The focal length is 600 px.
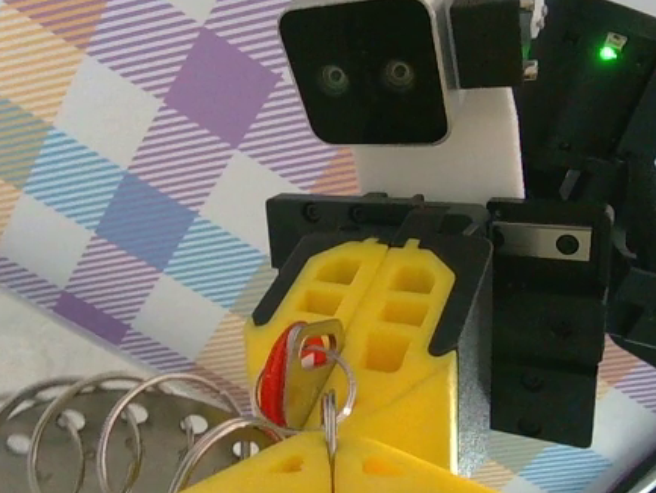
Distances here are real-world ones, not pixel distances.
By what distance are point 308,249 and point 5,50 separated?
1.866 ft

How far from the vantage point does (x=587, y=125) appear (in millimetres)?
213

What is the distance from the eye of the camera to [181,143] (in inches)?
24.39

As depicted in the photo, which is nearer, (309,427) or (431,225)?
(309,427)

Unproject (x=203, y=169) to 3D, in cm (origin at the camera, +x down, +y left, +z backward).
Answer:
(-8.2, 13.2, -63.1)

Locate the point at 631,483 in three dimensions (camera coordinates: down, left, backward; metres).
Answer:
(0.304, -0.389, -0.758)

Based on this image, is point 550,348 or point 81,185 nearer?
point 550,348

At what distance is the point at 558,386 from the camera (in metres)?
0.165

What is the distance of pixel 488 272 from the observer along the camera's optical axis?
0.458ft

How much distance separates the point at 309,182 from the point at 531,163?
0.422 meters

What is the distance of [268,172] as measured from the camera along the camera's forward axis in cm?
62.8

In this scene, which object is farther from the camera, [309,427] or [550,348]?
[550,348]

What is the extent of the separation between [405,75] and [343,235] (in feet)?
0.149

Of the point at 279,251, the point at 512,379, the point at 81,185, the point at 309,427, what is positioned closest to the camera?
the point at 309,427

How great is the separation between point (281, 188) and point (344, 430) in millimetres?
534

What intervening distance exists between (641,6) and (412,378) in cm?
55.9

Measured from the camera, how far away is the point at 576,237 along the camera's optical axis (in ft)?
0.527

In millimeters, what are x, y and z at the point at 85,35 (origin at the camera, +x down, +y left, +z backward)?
(-206, 237, -578)

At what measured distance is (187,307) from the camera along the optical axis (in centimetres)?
70.3

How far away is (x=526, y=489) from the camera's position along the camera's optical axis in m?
0.793

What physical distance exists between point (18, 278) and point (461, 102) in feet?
2.222

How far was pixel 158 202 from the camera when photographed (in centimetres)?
65.0

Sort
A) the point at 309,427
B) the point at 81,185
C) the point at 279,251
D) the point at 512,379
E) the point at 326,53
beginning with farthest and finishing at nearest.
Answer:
1. the point at 81,185
2. the point at 279,251
3. the point at 512,379
4. the point at 326,53
5. the point at 309,427
